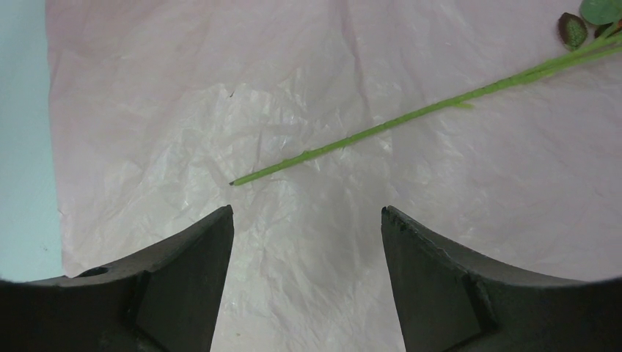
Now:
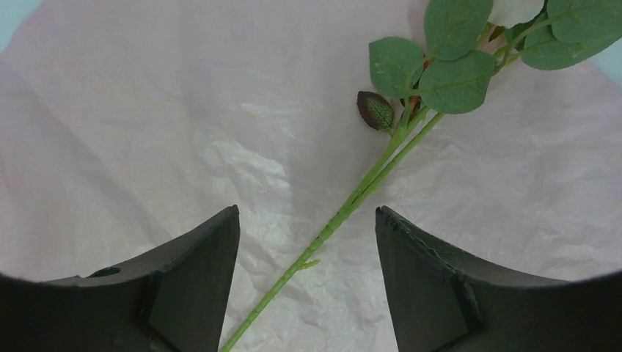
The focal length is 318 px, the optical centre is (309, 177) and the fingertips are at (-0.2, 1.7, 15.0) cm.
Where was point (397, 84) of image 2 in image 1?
[605, 15]
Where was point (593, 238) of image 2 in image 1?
out of view
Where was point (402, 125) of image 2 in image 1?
[597, 39]
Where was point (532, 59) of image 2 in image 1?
out of view
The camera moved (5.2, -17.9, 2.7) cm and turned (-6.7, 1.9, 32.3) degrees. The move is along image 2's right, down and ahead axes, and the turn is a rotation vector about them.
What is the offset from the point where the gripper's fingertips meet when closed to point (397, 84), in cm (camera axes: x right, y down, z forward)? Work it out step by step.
Match in image 1: (605, 15)
Lens distortion: small
With the camera's turn undone = (605, 15) rotated by (6.7, -1.9, -32.3) degrees = (464, -174)
Disparity in y = -174 - 84 = -258 px
Pixels from centre = -174 - 177 = -351 px
Depth = (focal length * move down - pixels from centre * move ahead) / disparity = (318 * (-17.9) - (-351) * 2.7) / (-258) = (-5692.2 - (-947.7)) / (-258) = -4744.5 / (-258) = 18.4 cm
Right of the camera = (x - centre x) * depth / focal length = (397 - 309) * 18.4 / 318 = 5.1 cm
Down from the camera = (y - centre y) * depth / focal length = (84 - 177) * 18.4 / 318 = -5.4 cm
Offset = (right, down, depth) - fingertips = (5.1, -5.4, 18.4) - (-0.2, 1.7, 15.0) = (5.3, -7.1, 3.4) cm
Is that point where the fingertips would close? no
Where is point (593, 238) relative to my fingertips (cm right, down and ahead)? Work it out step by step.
Match in image 1: out of view, so can't triangulate
Estimated depth ≈ 18.3 cm
Right of the camera ≈ 16.6 cm
Down from the camera ≈ 3.6 cm
Offset = (right, down, depth) - fingertips = (16.6, 3.6, 18.3) - (-0.2, 1.7, 15.0) = (16.8, 1.9, 3.3) cm
Is that point where the fingertips would close? no
